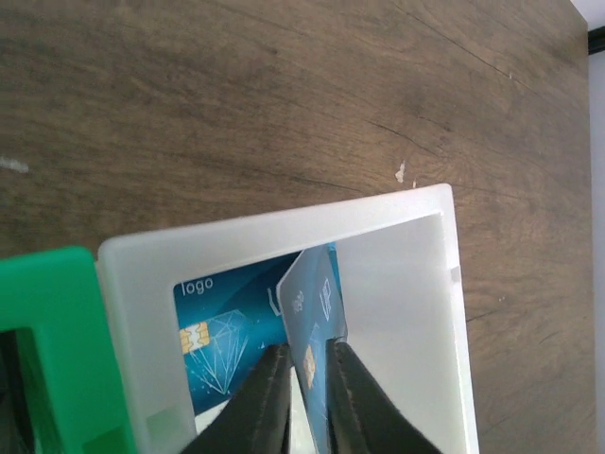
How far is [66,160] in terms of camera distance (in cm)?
12.7

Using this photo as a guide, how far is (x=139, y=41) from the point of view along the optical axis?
0.143 metres

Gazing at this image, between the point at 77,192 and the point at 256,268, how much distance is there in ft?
0.226

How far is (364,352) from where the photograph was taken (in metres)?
0.173

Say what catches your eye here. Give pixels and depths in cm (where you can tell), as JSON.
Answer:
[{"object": "blue credit card", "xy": [318, 298]}, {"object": "translucent white box", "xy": [284, 236], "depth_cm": 8.7}]

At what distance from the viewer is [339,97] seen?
215 mm

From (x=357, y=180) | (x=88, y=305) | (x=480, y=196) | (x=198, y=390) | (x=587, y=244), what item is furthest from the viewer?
(x=587, y=244)

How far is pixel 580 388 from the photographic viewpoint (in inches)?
20.29

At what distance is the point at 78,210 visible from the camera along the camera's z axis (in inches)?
5.08

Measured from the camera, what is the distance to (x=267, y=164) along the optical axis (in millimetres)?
181

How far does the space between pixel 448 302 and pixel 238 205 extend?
3.86 inches

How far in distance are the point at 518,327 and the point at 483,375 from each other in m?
0.085

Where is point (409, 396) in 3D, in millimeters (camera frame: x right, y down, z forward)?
(45, 72, 158)

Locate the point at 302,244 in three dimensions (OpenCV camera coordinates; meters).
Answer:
(-0.001, 0.003, 0.092)

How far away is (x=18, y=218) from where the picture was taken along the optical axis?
0.118 m

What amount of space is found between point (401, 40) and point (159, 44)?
0.575 feet

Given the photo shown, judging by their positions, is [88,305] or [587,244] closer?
[88,305]

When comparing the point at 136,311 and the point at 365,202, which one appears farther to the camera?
the point at 365,202
